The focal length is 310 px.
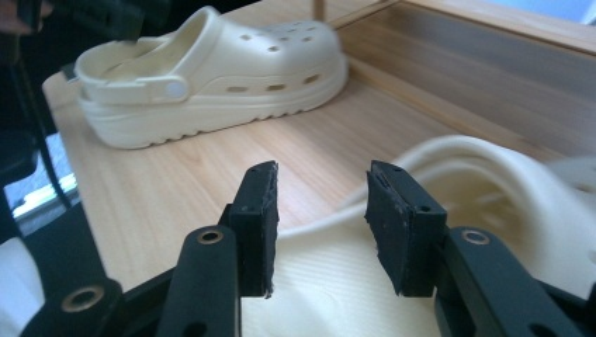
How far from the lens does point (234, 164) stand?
0.275m

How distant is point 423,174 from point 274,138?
0.575 ft

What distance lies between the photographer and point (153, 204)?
0.833 feet

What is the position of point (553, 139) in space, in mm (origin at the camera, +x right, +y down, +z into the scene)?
(216, -24, 257)

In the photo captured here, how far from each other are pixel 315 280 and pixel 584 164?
16.4 cm

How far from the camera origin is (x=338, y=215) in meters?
0.160

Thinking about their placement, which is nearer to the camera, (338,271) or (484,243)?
(484,243)

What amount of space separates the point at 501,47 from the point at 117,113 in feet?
1.404

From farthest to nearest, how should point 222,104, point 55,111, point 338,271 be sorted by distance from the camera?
point 55,111 → point 222,104 → point 338,271

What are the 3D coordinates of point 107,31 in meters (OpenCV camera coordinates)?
(-0.133, -0.095, 0.212)

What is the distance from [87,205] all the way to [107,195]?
0.017 metres

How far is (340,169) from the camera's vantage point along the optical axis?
0.854 feet

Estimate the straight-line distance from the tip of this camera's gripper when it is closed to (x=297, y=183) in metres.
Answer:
0.142

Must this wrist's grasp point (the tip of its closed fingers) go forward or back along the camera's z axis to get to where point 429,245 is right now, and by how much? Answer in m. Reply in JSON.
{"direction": "back", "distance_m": 0.039}

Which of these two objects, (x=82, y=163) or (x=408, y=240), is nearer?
(x=408, y=240)

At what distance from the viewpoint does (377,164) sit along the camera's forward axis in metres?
0.099

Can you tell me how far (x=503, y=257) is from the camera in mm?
62

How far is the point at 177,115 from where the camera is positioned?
0.937 feet

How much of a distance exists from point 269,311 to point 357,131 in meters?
0.177

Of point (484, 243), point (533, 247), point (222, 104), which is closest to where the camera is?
point (484, 243)

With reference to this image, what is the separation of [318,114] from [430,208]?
249 mm

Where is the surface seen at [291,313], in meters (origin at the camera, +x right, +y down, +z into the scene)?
(-0.004, 0.089, 0.186)

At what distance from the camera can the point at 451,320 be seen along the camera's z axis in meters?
0.065

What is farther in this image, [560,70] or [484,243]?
[560,70]

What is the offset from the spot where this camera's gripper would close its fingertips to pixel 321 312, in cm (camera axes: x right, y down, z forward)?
(0.6, 8.1, 7.3)

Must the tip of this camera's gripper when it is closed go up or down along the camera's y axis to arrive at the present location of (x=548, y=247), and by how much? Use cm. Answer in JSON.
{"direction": "down", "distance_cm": 2.0}

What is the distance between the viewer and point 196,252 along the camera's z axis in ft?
0.211
